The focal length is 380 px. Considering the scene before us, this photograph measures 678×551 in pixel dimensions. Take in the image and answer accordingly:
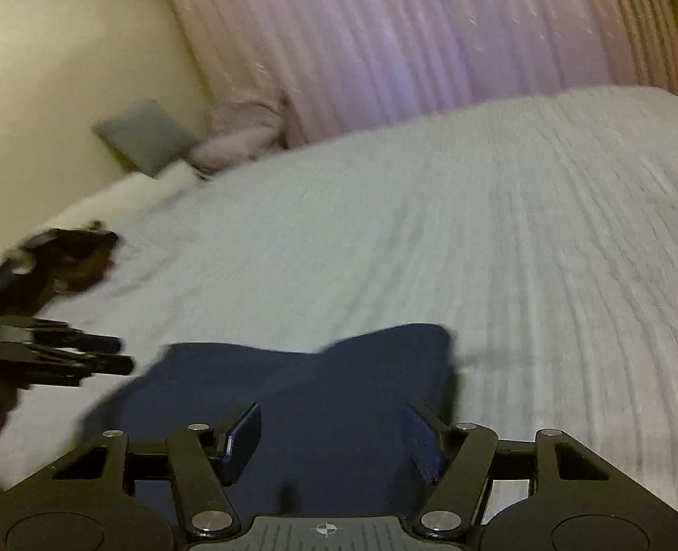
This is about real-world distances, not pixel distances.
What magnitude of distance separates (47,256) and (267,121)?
4.531 ft

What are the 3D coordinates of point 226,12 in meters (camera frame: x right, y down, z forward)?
(-0.562, -1.402, 1.643)

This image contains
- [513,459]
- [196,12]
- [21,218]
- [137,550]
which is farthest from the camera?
[196,12]

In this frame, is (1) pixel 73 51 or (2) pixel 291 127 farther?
(2) pixel 291 127

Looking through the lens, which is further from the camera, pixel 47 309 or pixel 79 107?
pixel 79 107

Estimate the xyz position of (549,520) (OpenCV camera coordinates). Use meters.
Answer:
(0.037, 0.041, 0.050)

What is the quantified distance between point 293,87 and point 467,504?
2.062m

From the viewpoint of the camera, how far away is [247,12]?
1628mm

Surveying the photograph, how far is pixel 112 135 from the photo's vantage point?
1.450 metres

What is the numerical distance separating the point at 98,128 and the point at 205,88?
28.74 inches

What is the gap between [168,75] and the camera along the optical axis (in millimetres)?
1725

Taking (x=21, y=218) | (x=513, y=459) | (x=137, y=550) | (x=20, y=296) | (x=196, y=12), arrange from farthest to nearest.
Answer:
(x=196, y=12) → (x=21, y=218) → (x=20, y=296) → (x=513, y=459) → (x=137, y=550)

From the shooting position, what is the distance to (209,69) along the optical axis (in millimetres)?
1866

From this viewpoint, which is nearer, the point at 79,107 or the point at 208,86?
the point at 79,107

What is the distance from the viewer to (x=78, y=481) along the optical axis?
5.5cm

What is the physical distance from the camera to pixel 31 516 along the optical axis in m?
0.042

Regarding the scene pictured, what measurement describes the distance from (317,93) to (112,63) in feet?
3.426

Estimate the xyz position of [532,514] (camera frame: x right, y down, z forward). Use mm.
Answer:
(35, 41, 53)

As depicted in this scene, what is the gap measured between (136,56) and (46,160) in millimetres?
736

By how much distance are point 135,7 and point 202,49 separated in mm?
481

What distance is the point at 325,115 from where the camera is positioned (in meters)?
1.887

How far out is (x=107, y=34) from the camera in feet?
4.528

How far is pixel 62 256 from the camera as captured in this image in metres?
0.782
